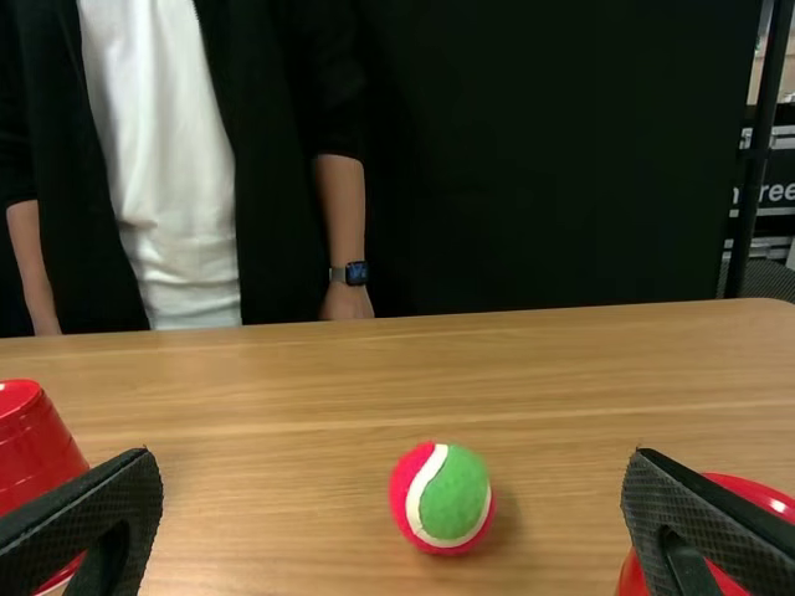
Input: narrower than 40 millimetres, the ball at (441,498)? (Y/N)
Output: N.
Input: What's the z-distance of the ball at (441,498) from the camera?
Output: Approximately 273 millimetres.
